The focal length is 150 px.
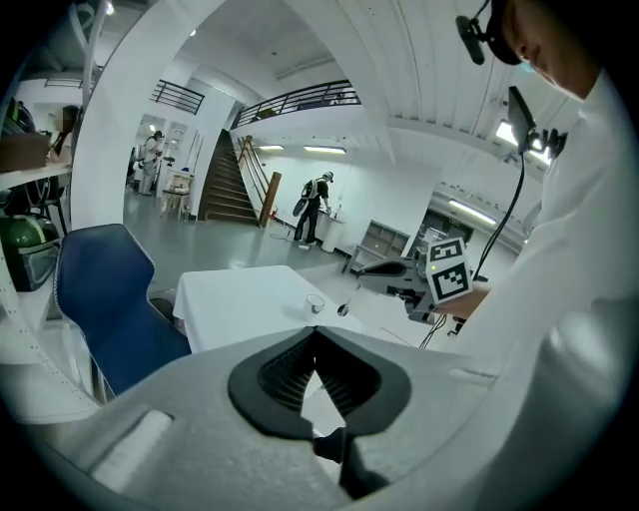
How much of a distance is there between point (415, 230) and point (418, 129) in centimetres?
186.6

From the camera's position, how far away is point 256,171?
3.475 m

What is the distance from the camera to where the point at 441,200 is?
346.5cm

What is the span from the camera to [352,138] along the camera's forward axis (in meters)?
2.791

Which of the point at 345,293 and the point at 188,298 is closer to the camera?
the point at 188,298

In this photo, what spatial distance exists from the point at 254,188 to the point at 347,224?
2557mm

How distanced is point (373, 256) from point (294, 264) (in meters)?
1.845

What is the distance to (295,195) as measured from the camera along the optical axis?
13.642 feet

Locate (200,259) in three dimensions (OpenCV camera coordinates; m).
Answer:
(-1.258, 0.059, 1.368)

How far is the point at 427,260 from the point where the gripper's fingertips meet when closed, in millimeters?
192

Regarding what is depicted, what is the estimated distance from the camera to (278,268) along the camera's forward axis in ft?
2.963

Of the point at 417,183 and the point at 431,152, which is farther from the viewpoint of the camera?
the point at 417,183

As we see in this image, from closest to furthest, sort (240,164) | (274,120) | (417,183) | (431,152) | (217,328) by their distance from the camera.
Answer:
(217,328) → (431,152) → (417,183) → (274,120) → (240,164)

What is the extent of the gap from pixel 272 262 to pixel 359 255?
2.049 meters

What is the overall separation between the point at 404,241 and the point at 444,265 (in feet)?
10.160

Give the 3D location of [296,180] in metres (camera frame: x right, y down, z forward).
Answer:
(-0.652, -2.177, 4.120)

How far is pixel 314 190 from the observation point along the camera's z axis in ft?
10.446

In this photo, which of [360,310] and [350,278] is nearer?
[360,310]

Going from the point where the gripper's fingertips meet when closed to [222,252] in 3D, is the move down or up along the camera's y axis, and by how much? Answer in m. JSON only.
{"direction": "up", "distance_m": 0.084}

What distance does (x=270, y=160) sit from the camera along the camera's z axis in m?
4.615

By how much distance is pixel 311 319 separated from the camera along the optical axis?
59.6 centimetres

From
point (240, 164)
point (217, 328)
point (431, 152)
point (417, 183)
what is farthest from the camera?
point (240, 164)

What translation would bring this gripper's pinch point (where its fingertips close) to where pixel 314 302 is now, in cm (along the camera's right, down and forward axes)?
(-2.5, 13.6, 46.1)

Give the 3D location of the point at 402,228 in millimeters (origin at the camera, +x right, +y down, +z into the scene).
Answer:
(1760, -552, 2882)

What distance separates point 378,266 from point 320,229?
3.451 metres

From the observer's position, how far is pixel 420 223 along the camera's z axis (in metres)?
2.716

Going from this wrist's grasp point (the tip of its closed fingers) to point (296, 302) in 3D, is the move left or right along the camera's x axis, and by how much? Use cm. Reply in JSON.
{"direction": "left", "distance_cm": 11.0}
